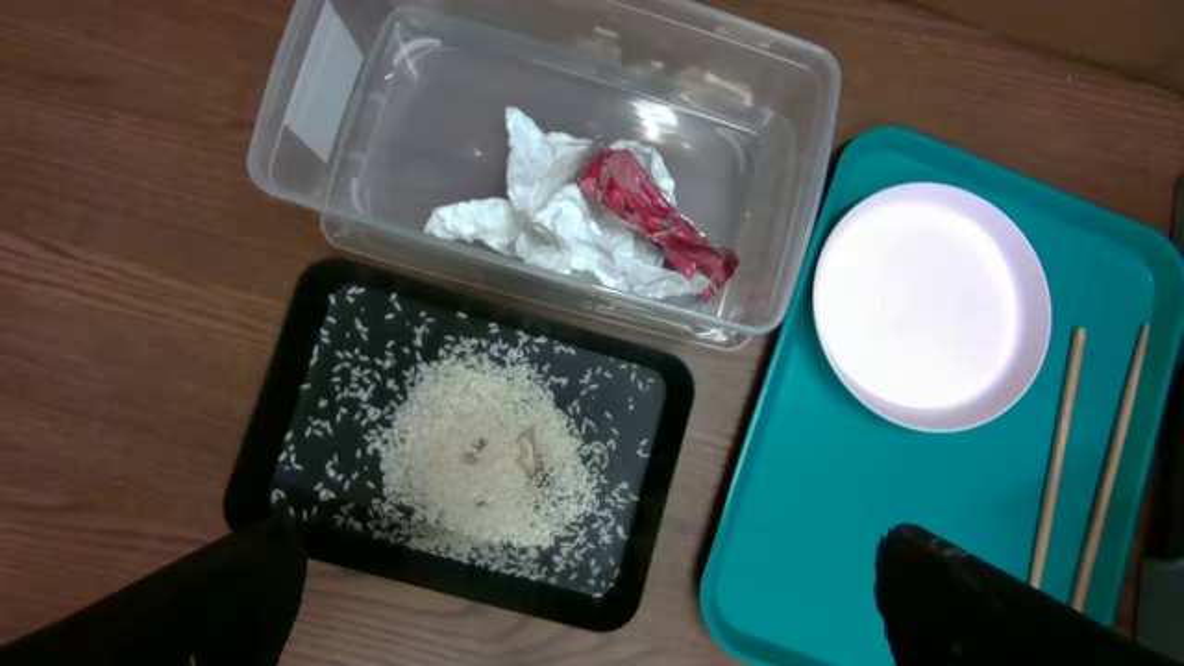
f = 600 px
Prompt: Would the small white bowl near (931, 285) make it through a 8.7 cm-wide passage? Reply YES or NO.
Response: NO

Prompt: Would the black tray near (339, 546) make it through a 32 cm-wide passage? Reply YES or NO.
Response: YES

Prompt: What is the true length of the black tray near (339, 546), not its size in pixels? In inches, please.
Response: 11.4

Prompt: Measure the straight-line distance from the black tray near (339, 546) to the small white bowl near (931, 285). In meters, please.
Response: 0.476

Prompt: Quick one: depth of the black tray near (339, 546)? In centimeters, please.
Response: 40.7

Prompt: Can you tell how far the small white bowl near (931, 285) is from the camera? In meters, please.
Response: 0.465

